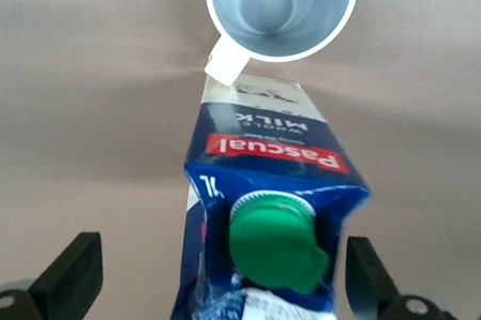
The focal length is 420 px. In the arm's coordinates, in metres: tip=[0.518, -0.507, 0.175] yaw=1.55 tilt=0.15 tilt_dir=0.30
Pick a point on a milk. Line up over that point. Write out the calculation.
Milk: pixel (264, 242)
Going straight down, the gripper lands at: (224, 258)
Offset right in the image ≈ 0.015 m
Offset up in the image ≈ 0.017 m
Image right, in the arm's axes = (cos(yaw), sin(yaw)) = (cos(1.55), sin(1.55)) = (0.021, 1.000)
Image up, in the arm's axes = (-sin(yaw), cos(yaw)) = (-1.000, 0.021)
Move = offset right × image right + offset up × image up = 0.015 × (0.021, 1.000) + 0.017 × (-1.000, 0.021) = (-0.017, 0.015) m
Goal = tip + move = (0.518, -0.507) + (-0.017, 0.015) = (0.501, -0.492) m
Length of the move = √((-0.017)² + 0.015²) = 0.023 m
Lined up before the move (within 0.02 m)? 0.023 ≥ 0.02, so no
